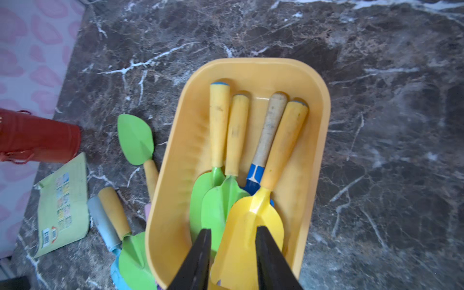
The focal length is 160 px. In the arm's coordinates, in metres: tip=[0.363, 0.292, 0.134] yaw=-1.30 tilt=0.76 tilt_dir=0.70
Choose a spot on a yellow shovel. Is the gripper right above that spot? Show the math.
Yellow shovel: pixel (234, 270)
Spot straight below the gripper: (263, 210)
Gap right in the picture ~ -0.026 m
Gap up in the picture ~ -0.051 m
Picture right, in the arm's axes = (cos(yaw), sin(yaw)) = (cos(-1.30), sin(-1.30)) = (0.267, -0.964)
Picture up, in the arm's axes = (-sin(yaw), cos(yaw)) = (0.964, 0.267)
Move = gap right * picture right + gap up * picture up = -0.026 * (0.267, -0.964) + (-0.051) * (0.964, 0.267) = (-0.056, 0.011) m
New position = tip + move = (0.363, 0.292) + (-0.056, 0.011) = (0.307, 0.303) m
Distance to move = sqrt((-0.056)**2 + 0.011**2) = 0.057 m
Lined up (within 0.02 m)? 0.057 >= 0.02, so no
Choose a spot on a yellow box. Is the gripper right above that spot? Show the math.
Yellow box: pixel (263, 76)
Spot straight below the gripper: (263, 210)
Gap right in the picture ~ 0.010 m
Gap up in the picture ~ 0.141 m
Picture right, in the arm's axes = (cos(yaw), sin(yaw)) = (cos(-1.30), sin(-1.30)) = (0.267, -0.964)
Picture up, in the arm's axes = (-sin(yaw), cos(yaw)) = (0.964, 0.267)
Move = gap right * picture right + gap up * picture up = 0.010 * (0.267, -0.964) + 0.141 * (0.964, 0.267) = (0.139, 0.028) m
New position = tip + move = (0.363, 0.292) + (0.139, 0.028) = (0.502, 0.320) m
Distance to move = sqrt(0.139**2 + 0.028**2) = 0.142 m
Lined up (within 0.02 m)? 0.142 >= 0.02, so no
